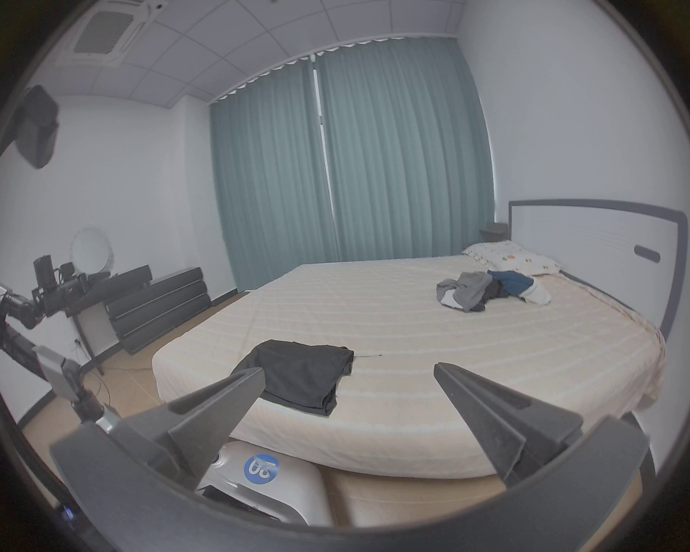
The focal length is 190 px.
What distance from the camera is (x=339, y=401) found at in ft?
1.195

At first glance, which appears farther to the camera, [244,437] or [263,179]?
[263,179]

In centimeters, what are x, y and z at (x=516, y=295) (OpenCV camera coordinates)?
(74.6, 8.4, 62.9)

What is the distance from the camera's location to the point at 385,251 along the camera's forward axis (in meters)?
1.913

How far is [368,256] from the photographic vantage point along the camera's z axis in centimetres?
197.1

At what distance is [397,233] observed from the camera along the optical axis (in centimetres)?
183.1

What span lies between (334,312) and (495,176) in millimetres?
1995

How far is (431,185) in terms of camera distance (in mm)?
1615

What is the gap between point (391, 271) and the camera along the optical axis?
1.251 meters

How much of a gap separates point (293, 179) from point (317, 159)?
1.135ft

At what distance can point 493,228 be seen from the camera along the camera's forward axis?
1.489 m

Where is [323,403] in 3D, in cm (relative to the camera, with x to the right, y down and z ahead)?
(-4.4, 27.4, 35.5)

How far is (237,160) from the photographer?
1.957 meters

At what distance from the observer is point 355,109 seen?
4.948ft

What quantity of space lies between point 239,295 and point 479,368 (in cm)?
277.7

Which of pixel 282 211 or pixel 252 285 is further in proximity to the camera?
pixel 252 285

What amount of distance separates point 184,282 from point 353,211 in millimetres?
2141

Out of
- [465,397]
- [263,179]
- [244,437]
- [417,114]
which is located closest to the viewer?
[465,397]

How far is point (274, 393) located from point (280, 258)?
2.040 meters

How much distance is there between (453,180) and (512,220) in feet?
2.215

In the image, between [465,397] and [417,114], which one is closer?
[465,397]

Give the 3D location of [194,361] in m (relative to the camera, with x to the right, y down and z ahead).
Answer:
(-0.521, 0.296, 0.504)

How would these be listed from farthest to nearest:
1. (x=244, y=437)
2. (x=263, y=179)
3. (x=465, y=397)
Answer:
1. (x=263, y=179)
2. (x=244, y=437)
3. (x=465, y=397)
